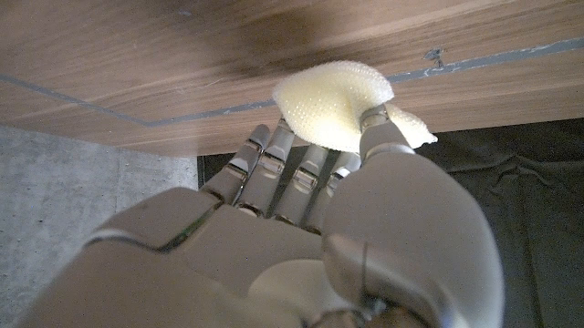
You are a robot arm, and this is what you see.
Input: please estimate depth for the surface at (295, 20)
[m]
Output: 0.143
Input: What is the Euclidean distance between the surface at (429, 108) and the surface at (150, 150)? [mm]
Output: 606
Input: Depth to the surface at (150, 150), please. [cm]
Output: 51.3
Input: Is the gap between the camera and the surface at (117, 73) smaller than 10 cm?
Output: No
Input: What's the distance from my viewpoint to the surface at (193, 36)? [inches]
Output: 6.1
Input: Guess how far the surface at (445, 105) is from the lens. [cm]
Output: 28.9
